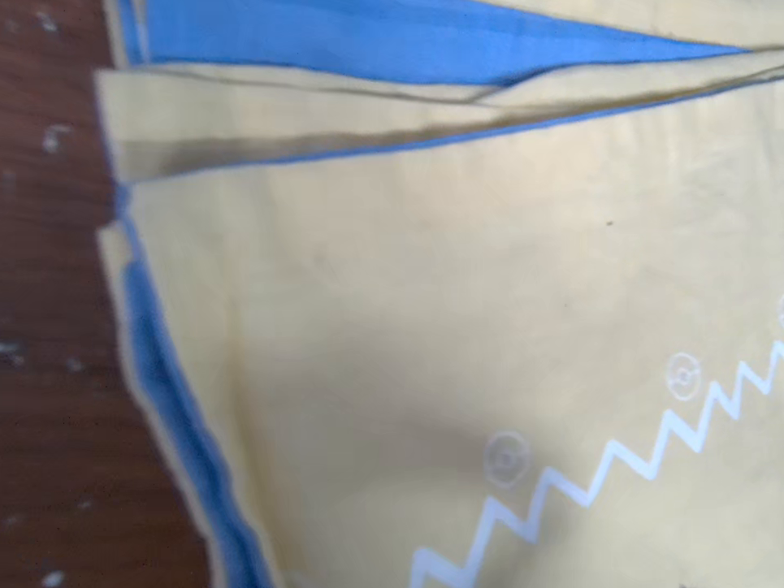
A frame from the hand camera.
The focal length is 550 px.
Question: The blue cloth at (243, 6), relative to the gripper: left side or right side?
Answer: Left, no doubt.

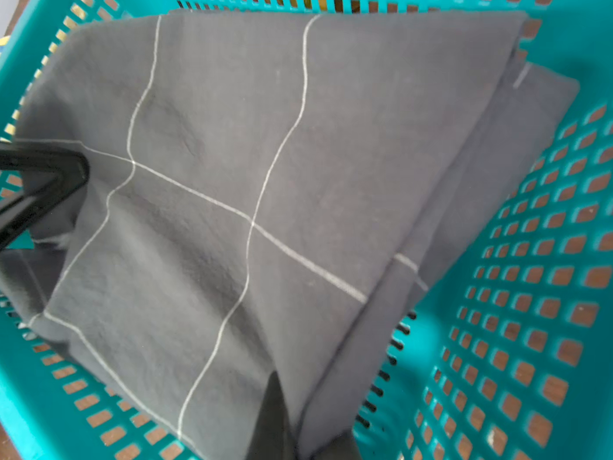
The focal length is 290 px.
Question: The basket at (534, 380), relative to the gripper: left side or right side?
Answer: Right, no doubt.

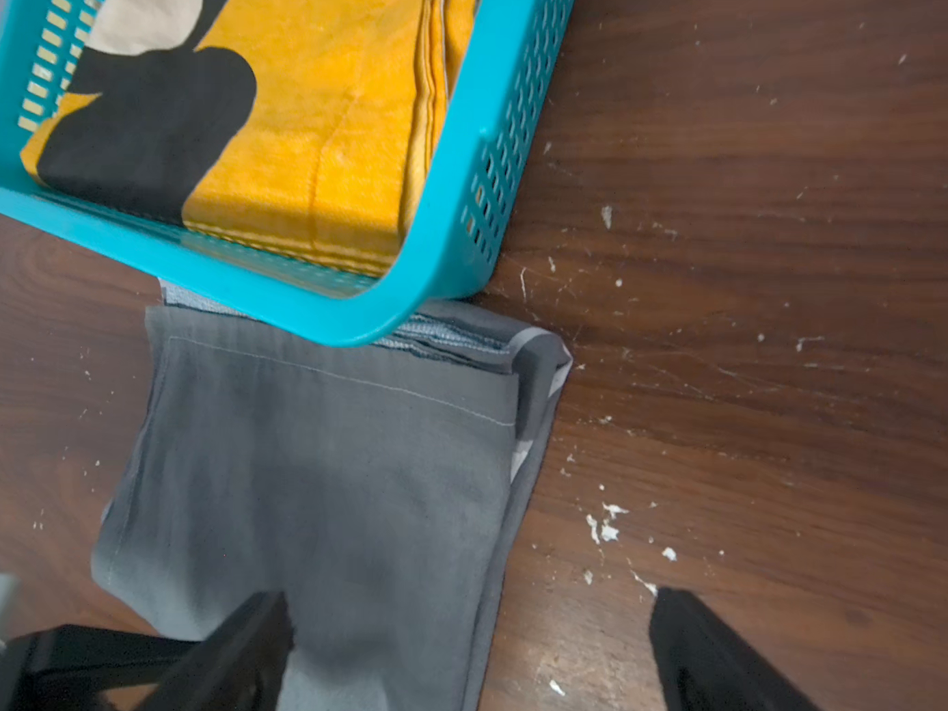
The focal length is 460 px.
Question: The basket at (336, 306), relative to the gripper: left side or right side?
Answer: Left, no doubt.

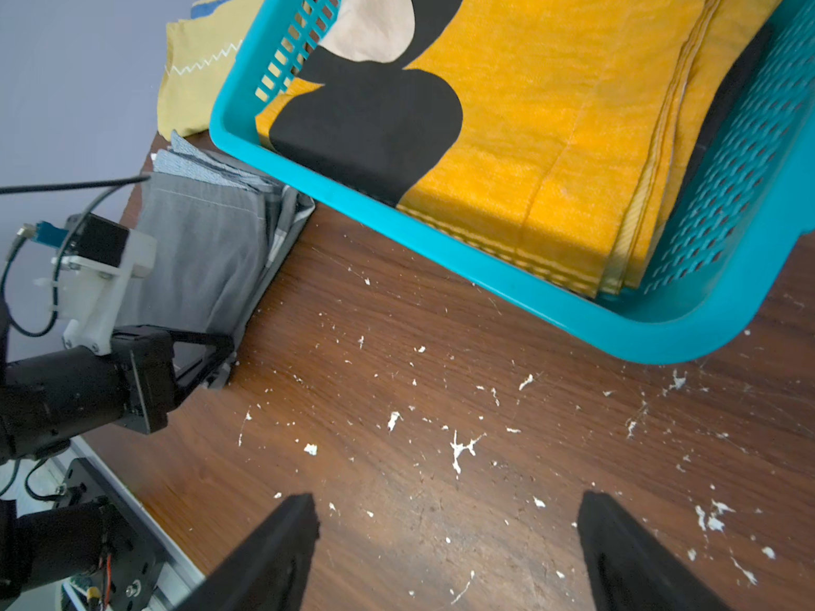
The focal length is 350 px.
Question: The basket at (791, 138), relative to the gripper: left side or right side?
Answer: Right, no doubt.

